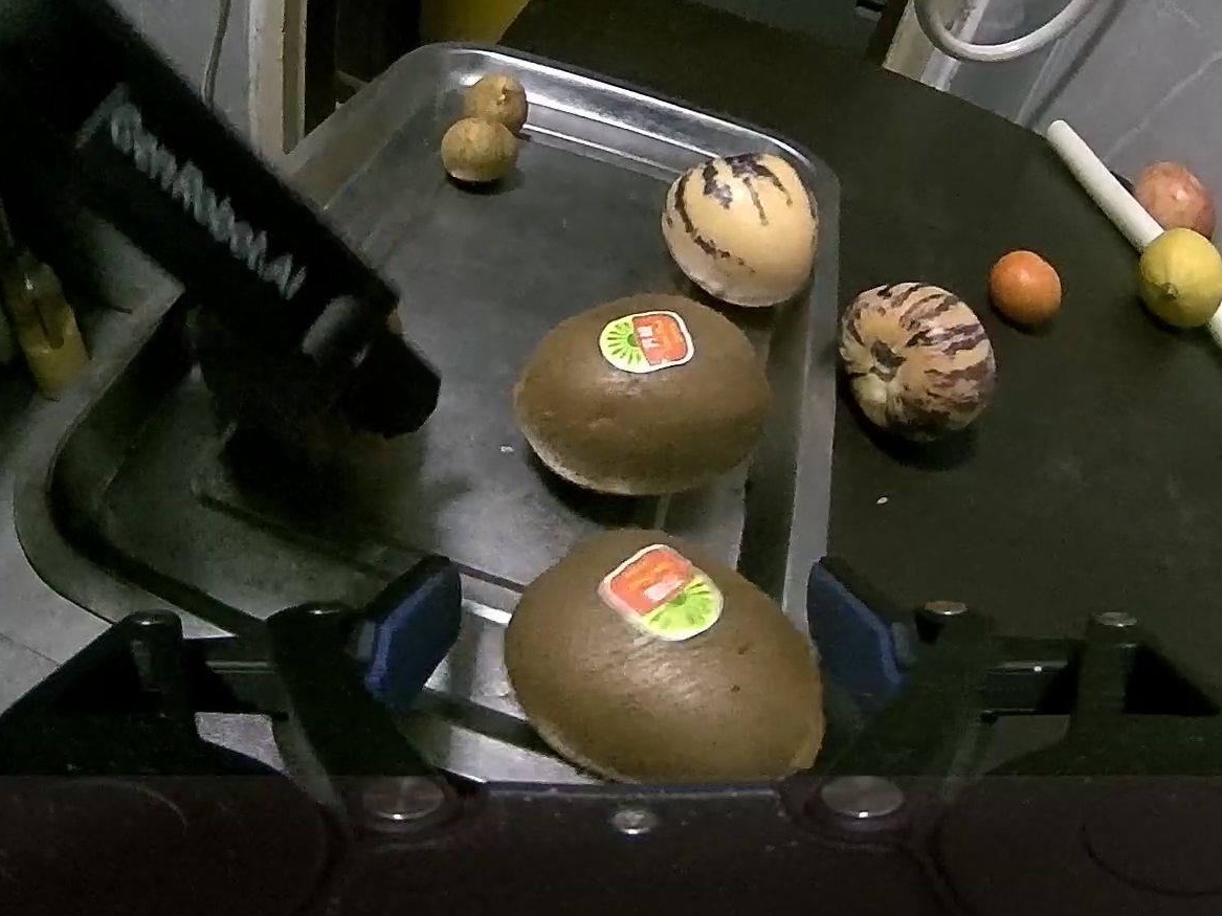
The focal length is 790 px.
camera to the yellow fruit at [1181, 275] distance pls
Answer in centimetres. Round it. 34 centimetres
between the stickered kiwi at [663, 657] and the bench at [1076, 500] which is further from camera the bench
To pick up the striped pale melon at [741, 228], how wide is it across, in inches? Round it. 2 inches
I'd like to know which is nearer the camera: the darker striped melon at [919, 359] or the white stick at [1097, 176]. the darker striped melon
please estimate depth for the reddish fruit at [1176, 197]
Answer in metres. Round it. 0.42 metres
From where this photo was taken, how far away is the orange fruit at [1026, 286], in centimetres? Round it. 31 centimetres
